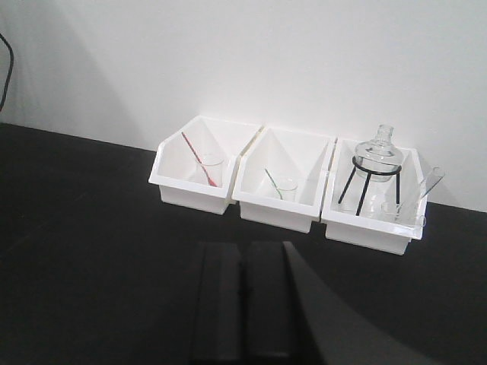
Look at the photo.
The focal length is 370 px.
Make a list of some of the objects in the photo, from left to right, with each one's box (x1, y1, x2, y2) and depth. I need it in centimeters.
1. white plastic bin: [149, 116, 260, 214]; 74.0 cm
2. clear glass beaker: [195, 154, 224, 187]; 73.8 cm
3. white plastic bin: [233, 127, 336, 233]; 70.3 cm
4. white plastic bin: [321, 138, 427, 255]; 59.7 cm
5. round glass flask: [355, 125, 403, 182]; 62.0 cm

